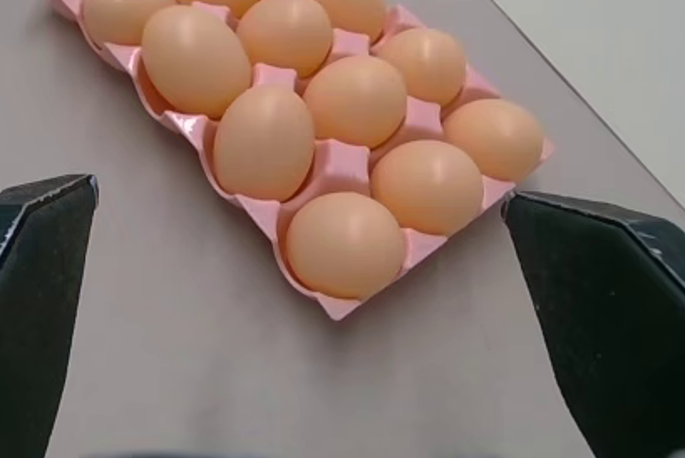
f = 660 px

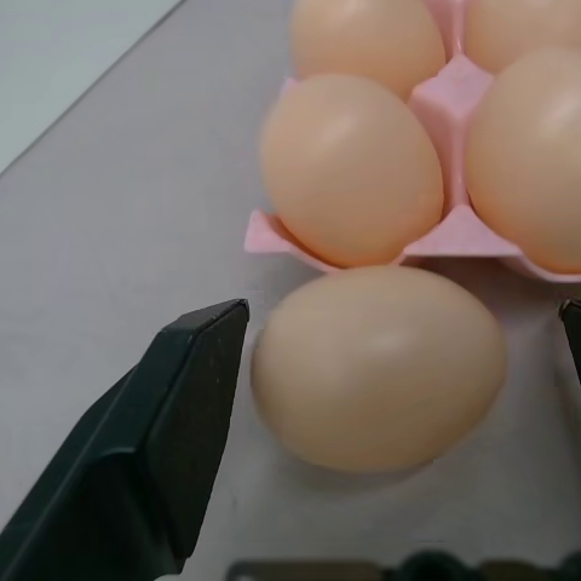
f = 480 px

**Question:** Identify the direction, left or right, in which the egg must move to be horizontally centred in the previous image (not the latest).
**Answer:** Right

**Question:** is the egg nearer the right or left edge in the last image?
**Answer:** Right

